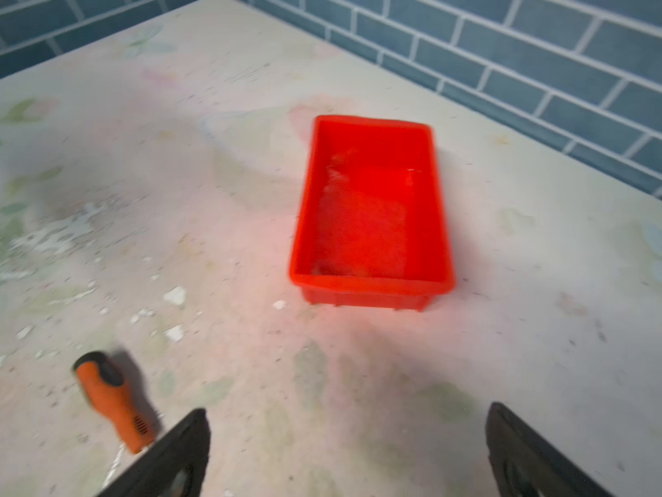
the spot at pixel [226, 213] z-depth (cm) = 32.4
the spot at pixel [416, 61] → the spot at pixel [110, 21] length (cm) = 56.6
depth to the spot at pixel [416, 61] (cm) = 47.6
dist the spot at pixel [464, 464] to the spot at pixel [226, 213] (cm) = 31.6
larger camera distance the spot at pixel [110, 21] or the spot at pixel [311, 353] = spot at pixel [110, 21]
